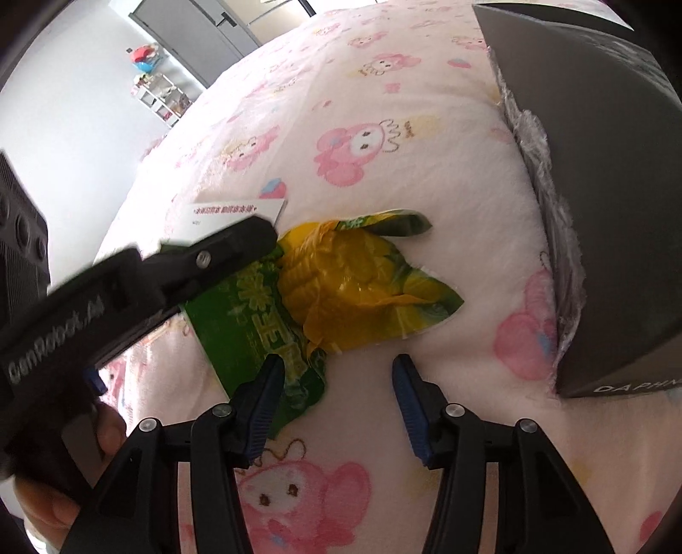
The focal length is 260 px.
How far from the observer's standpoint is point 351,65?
0.12 m

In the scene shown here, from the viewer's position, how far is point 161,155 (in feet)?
0.74

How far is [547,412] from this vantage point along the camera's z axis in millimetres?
41

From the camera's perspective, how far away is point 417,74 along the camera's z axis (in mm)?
89
